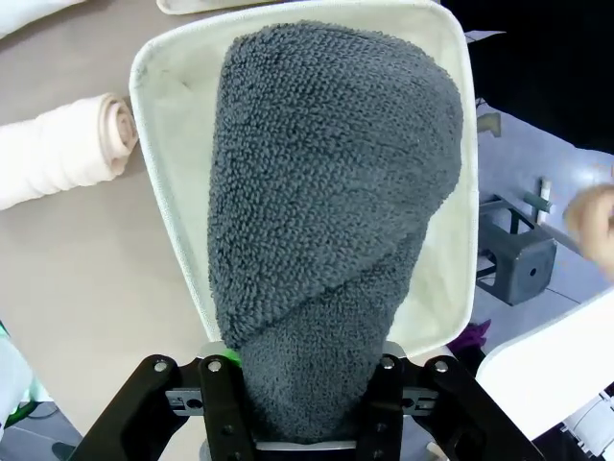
Q1. Does the spot at (128,81) appear closer to the camera than the spot at (413,155) in this picture? Answer in JSON.
A1. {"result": false}

Q2. How far off is the spot at (352,351) from whoever took this picture, in inches? Roughly is fine. Answer in JSON.
A2. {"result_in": 4}

Q3. From the camera, how far is the grey towel at (331,221), in inches? Roughly is fine. Answer in JSON.
A3. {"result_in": 3}

